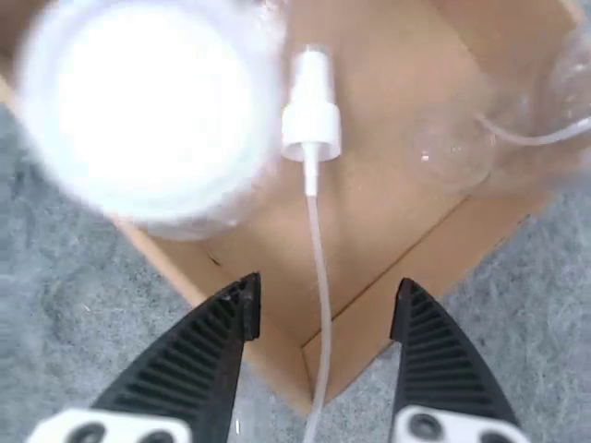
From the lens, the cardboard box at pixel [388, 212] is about 18.8 centimetres away.
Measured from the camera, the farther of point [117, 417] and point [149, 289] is point [149, 289].
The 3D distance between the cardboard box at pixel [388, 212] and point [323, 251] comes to 3.4 centimetres.
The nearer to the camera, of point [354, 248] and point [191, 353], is point [191, 353].
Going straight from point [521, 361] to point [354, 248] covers 9.9 centimetres.
